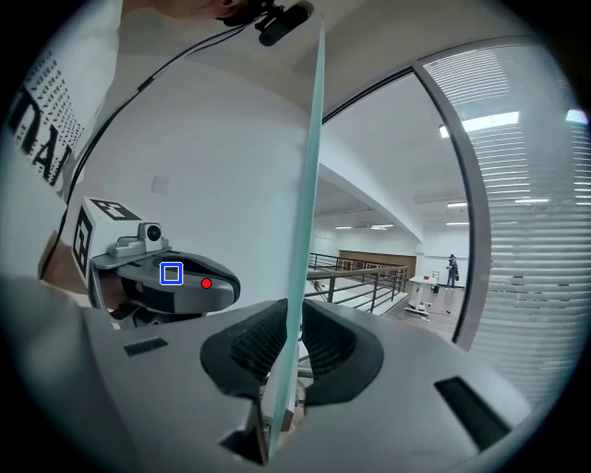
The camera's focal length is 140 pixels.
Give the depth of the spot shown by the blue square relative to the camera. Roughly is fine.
90 mm.
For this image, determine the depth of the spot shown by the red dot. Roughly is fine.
97 mm.
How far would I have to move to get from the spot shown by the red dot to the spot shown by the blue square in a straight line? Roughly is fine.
33 mm.
